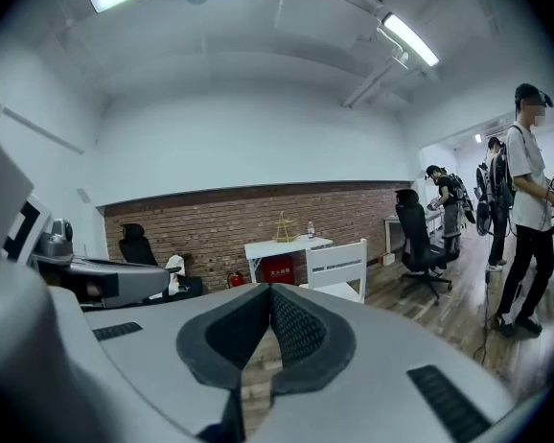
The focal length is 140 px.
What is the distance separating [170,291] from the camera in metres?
1.031

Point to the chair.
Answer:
(336, 265)

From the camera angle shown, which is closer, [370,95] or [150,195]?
[150,195]

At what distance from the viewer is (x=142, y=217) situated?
4.568ft

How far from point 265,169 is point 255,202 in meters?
0.419

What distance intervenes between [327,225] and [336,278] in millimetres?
1252

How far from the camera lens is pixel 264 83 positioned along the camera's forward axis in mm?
1589

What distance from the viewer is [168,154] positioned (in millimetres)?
1350

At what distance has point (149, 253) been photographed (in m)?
1.234

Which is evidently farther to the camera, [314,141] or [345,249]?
[314,141]

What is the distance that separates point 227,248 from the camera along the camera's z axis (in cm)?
165.1

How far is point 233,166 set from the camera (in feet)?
5.045

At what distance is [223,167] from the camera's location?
151.3 centimetres

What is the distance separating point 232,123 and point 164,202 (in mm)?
1278

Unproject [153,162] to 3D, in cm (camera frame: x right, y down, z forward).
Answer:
(-144.3, -68.5, 131.0)

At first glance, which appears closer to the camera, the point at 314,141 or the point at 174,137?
the point at 174,137

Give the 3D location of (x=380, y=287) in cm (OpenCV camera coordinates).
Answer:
(129.2, 82.8, 154.3)

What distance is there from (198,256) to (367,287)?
2.111 meters
